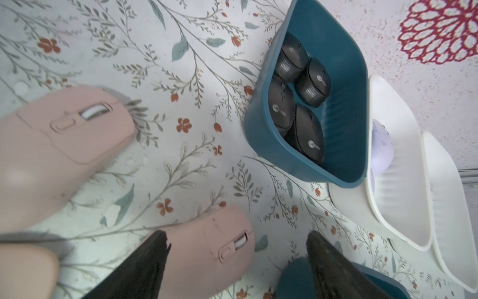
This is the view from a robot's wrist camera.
Input: After rotating the image 180 degrees, does the black mouse at (x=281, y=101) appear to the left of the pink mouse at (x=63, y=135)?
Output: yes
Input: Spin the picture a full turn in its own plane. Which side of the pink mouse at (x=63, y=135) is the black mouse at (x=281, y=101) on then, left or right?
Output: right
Input: A robot reported the black mouse at (x=281, y=101) as the more distant object compared with the pink mouse at (x=63, y=135). Was that report accurate?
Output: yes
